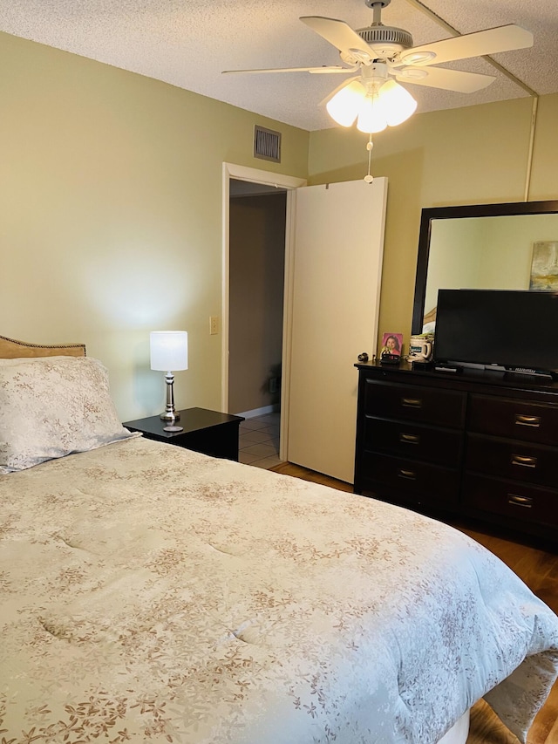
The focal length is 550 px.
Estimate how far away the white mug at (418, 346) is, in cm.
355.9
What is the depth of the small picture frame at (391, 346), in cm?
370.1
